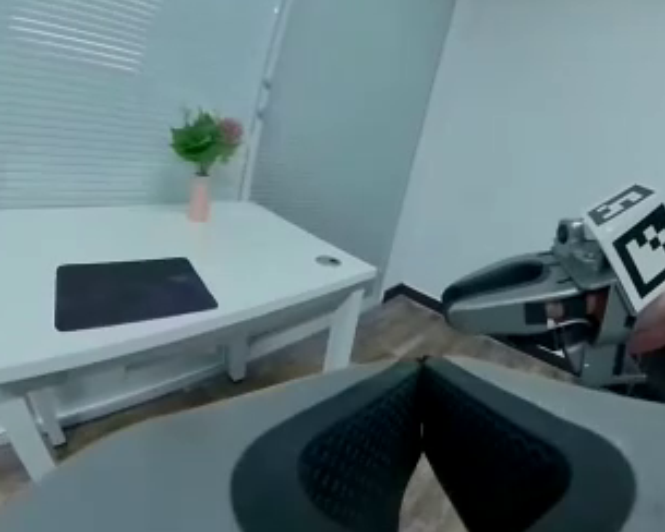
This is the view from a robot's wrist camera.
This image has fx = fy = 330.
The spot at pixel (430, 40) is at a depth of one hundred sixty-one centimetres.
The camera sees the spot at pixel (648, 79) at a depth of one hundred thirteen centimetres.
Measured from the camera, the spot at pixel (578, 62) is one hundred thirty-seven centimetres away.
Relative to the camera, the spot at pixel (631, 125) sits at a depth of one hundred twenty-eight centimetres.
